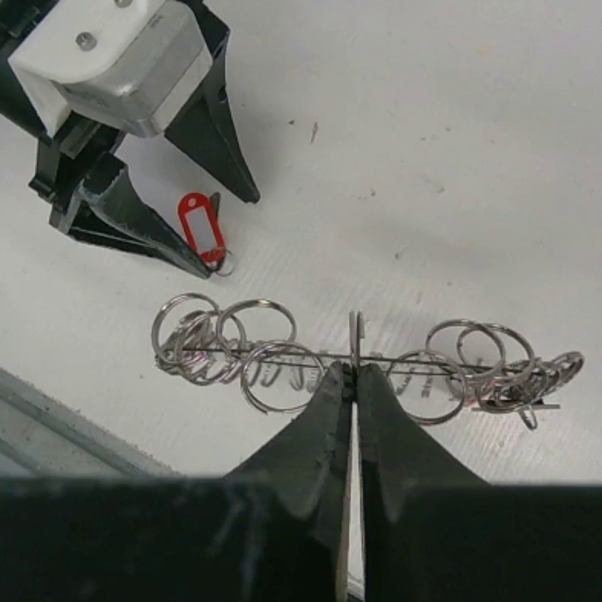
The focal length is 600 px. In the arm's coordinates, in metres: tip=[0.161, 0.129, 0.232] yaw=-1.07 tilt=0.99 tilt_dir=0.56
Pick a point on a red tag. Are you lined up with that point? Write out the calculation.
Red tag: at (198, 216)
Spot straight below the gripper: (390, 372)
Offset right in the image ~ -0.125 m
Offset up in the image ~ 0.099 m
Image right, in the arm's axes = (cos(yaw), sin(yaw)) = (cos(-1.07), sin(-1.07)) = (0.480, -0.877)
Image up, in the arm's axes = (-sin(yaw), cos(yaw)) = (0.877, 0.480)
Move = offset right * image right + offset up * image up = -0.125 * (0.480, -0.877) + 0.099 * (0.877, 0.480) = (0.027, 0.157) m
New position = tip + move = (0.161, 0.129) + (0.027, 0.157) = (0.188, 0.286) m
Length of the move = sqrt(0.027**2 + 0.157**2) = 0.159 m
Lined up (within 0.02 m)? 0.159 >= 0.02, so no
